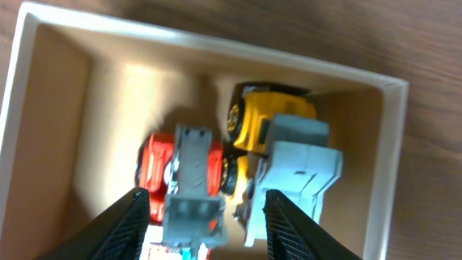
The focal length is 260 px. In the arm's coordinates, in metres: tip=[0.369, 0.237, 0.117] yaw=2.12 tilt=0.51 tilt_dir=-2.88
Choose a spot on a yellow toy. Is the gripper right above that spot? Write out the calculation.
Yellow toy: pixel (253, 110)
Spot straight below the gripper: (190, 179)
Error right in the picture ≈ 0.045 m
Error up in the picture ≈ 0.041 m
Picture right, in the arm's axes = (cos(yaw), sin(yaw)) = (cos(2.12), sin(2.12)) = (-0.522, 0.853)
Picture up, in the arm's axes = (-sin(yaw), cos(yaw)) = (-0.853, -0.522)
Move = error right · picture right + error up · picture up = 0.045 · (-0.522, 0.853) + 0.041 · (-0.853, -0.522) = (-0.058, 0.017) m
New position = tip + move = (0.369, 0.237) + (-0.058, 0.017) = (0.311, 0.254) m
Distance to move = √((-0.058)² + 0.017²) = 0.060 m
Lined up (within 0.02 m)? 0.060 ≥ 0.02, so no
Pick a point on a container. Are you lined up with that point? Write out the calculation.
Container: pixel (113, 78)
Spot straight below the gripper: (190, 179)
Error right in the picture ≈ -0.056 m
Error up in the picture ≈ 0.067 m
Picture right, in the arm's axes = (cos(yaw), sin(yaw)) = (cos(2.12), sin(2.12)) = (-0.522, 0.853)
Picture up, in the arm's axes = (-sin(yaw), cos(yaw)) = (-0.853, -0.522)
Move = error right · picture right + error up · picture up = -0.056 · (-0.522, 0.853) + 0.067 · (-0.853, -0.522) = (-0.028, -0.083) m
New position = tip + move = (0.369, 0.237) + (-0.028, -0.083) = (0.341, 0.154) m
Distance to move = √((-0.028)² + (-0.083)²) = 0.088 m
Lined up (within 0.02 m)? 0.088 ≥ 0.02, so no
